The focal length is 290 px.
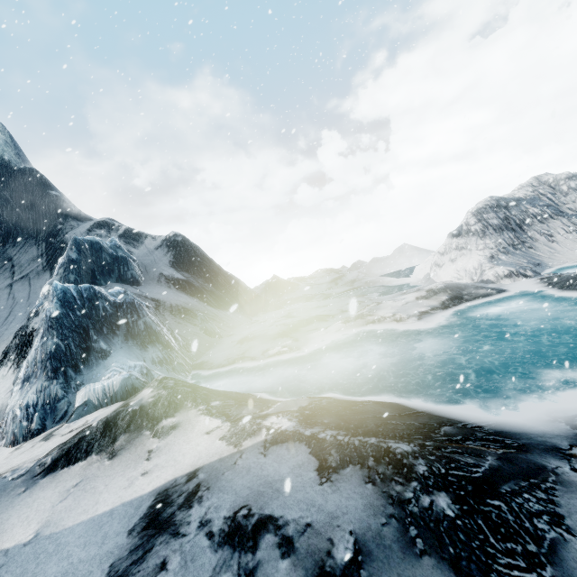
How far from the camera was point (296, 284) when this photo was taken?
43938 mm

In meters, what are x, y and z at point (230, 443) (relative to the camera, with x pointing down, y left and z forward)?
(2.84, 1.07, 5.30)

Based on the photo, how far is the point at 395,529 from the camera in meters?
2.90

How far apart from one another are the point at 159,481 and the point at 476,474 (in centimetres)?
490

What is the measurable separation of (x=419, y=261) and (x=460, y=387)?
41.6 metres

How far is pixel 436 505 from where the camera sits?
117 inches

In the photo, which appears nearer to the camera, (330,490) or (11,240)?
(330,490)

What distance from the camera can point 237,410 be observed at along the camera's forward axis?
22.4ft

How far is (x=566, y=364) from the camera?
6.61 m

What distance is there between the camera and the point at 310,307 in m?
24.1

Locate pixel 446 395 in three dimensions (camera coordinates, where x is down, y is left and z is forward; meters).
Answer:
(2.48, -3.67, 6.70)

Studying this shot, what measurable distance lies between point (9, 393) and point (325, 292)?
28.7 m

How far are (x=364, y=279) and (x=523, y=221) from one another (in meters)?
16.9

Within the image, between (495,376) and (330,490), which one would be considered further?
(495,376)

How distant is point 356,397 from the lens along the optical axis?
24.7 ft

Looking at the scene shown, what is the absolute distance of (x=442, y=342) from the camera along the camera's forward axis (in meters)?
10.1

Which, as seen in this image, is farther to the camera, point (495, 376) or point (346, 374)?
point (346, 374)

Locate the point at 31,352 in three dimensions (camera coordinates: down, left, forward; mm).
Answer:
(2793, 11313, 12680)

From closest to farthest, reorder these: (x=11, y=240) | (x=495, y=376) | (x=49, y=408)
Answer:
(x=495, y=376), (x=49, y=408), (x=11, y=240)

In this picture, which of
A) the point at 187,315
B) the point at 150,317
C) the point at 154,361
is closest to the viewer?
the point at 154,361

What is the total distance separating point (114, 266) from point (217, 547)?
23590 millimetres

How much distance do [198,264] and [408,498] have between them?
26864 millimetres

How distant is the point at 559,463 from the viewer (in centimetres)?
361
